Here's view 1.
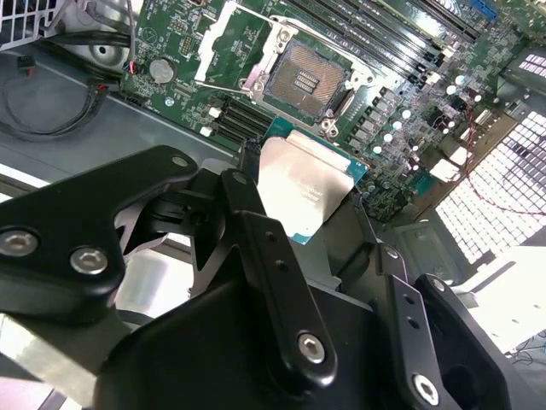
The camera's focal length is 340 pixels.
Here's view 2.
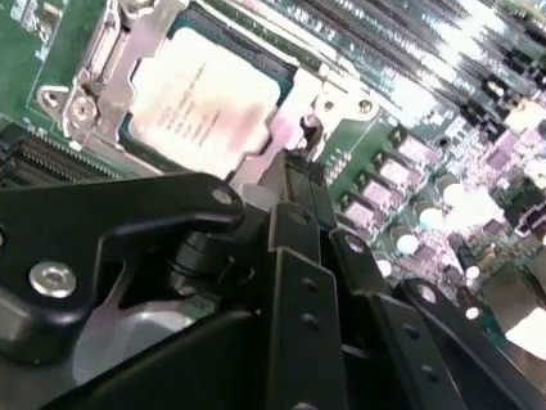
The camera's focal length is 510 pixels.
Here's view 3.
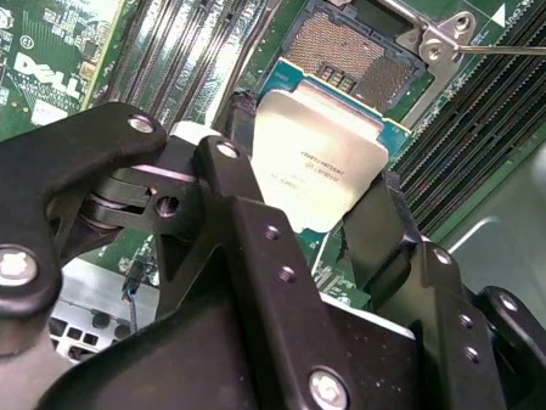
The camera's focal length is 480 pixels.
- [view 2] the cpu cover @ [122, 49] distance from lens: 0.16 m
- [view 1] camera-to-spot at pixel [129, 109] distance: 0.30 m
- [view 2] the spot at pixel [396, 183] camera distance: 0.19 m
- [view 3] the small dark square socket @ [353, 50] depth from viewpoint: 0.18 m
